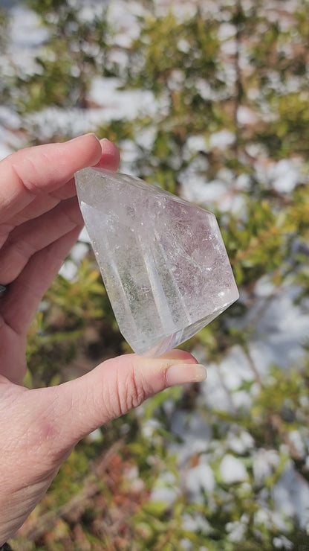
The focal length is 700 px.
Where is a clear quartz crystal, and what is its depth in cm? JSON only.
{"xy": [155, 259], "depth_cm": 28.0}
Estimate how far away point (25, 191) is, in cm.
32.2
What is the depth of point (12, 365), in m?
0.353
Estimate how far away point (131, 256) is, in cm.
28.1
